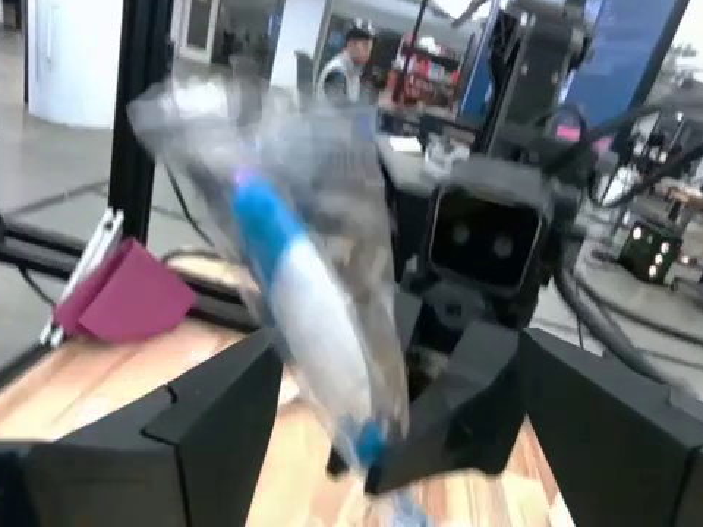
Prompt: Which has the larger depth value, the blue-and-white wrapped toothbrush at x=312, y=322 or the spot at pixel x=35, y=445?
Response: The blue-and-white wrapped toothbrush at x=312, y=322

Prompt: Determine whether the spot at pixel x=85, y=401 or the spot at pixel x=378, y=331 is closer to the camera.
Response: The spot at pixel x=378, y=331

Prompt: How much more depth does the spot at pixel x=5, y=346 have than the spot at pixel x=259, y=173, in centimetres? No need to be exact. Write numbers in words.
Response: One hundred fifty-eight centimetres

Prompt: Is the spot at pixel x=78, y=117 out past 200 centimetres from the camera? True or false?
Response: True

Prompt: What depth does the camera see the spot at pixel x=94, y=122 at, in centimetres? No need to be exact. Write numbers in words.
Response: Three hundred eighty-five centimetres

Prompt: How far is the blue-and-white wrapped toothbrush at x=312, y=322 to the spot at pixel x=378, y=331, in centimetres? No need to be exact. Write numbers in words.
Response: Two centimetres

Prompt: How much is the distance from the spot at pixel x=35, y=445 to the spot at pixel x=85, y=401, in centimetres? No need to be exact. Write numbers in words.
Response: Forty-four centimetres

